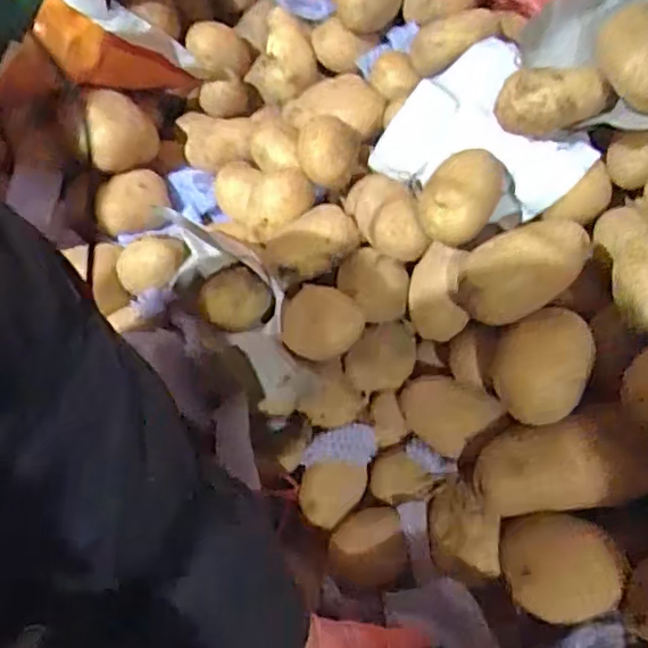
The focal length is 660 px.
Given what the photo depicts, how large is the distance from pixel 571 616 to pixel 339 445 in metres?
0.225

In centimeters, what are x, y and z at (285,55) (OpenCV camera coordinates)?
(-4.4, -30.8, 75.9)

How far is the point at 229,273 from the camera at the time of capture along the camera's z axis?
0.611 meters

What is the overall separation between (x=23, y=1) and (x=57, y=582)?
636mm

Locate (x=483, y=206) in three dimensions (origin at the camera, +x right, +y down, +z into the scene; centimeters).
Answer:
(12.9, -9.5, 53.6)

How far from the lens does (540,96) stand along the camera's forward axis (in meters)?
0.545

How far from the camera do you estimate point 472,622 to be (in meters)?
0.516

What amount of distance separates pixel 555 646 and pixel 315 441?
0.799ft

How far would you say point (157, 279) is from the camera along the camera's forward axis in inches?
25.52

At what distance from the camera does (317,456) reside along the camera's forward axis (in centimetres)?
58.6

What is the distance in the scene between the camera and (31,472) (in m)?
0.229

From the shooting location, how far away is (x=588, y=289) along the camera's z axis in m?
0.574

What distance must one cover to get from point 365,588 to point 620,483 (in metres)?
0.218

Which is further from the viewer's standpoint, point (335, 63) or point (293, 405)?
point (335, 63)

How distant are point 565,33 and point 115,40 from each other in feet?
1.434

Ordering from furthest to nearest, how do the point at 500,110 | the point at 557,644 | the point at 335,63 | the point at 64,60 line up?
the point at 335,63 > the point at 64,60 > the point at 500,110 > the point at 557,644

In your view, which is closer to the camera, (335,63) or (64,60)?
(64,60)

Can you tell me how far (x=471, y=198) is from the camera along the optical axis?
53.0 cm

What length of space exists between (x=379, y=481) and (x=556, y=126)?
34.8 centimetres

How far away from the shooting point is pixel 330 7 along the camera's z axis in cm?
79.1

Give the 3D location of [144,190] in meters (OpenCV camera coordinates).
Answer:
(-0.196, -0.147, 0.728)

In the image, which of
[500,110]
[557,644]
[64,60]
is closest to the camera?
[557,644]

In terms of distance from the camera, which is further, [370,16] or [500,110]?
[370,16]
